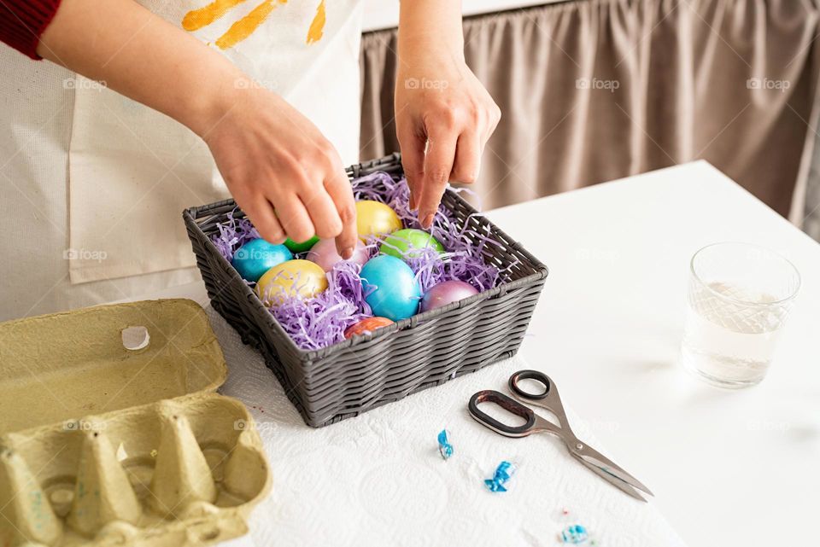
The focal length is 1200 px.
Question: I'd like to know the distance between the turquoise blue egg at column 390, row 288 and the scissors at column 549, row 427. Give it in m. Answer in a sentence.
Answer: Going straight from the turquoise blue egg at column 390, row 288 to the scissors at column 549, row 427 covers 0.159 m.

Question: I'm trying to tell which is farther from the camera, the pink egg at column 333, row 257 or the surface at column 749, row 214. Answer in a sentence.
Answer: Between the pink egg at column 333, row 257 and the surface at column 749, row 214, the more distant from the lens is the surface at column 749, row 214.

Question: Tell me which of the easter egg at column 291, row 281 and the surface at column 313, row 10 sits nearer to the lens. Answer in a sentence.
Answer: Checking the easter egg at column 291, row 281 against the surface at column 313, row 10, the one with less depth is the easter egg at column 291, row 281.

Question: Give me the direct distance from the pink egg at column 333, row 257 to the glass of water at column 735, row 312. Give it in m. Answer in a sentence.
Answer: The pink egg at column 333, row 257 and the glass of water at column 735, row 312 are 0.317 m apart.

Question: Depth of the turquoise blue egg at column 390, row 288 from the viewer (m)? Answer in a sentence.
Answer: Looking through the camera, the turquoise blue egg at column 390, row 288 is about 0.917 m away.

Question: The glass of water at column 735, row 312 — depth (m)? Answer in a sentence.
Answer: Looking through the camera, the glass of water at column 735, row 312 is about 0.931 m away.

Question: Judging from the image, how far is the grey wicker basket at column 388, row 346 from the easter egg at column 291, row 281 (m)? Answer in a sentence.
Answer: The straight-line distance between the grey wicker basket at column 388, row 346 and the easter egg at column 291, row 281 is 0.101 m.

